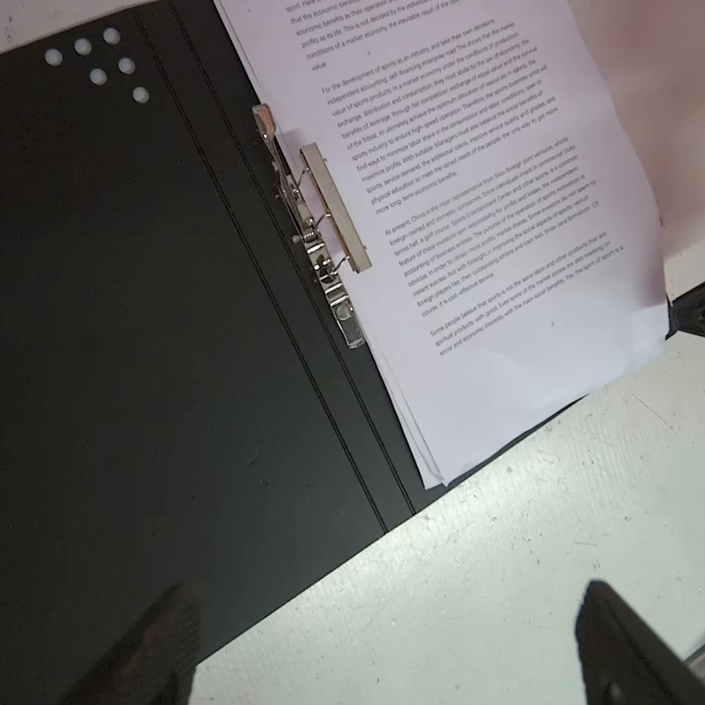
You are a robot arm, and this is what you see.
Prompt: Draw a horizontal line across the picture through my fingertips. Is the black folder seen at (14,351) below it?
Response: no

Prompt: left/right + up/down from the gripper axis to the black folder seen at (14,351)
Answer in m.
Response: left: 0.178 meters and down: 0.025 meters

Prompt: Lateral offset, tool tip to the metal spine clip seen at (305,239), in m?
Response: left: 0.038 meters

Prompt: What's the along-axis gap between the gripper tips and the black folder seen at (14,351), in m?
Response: 0.156 meters

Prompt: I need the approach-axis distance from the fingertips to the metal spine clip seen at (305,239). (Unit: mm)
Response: 214 millimeters

